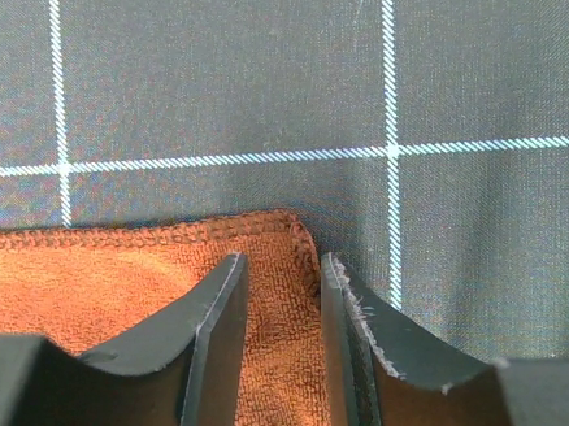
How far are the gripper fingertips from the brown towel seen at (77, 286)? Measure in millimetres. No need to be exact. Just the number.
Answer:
68
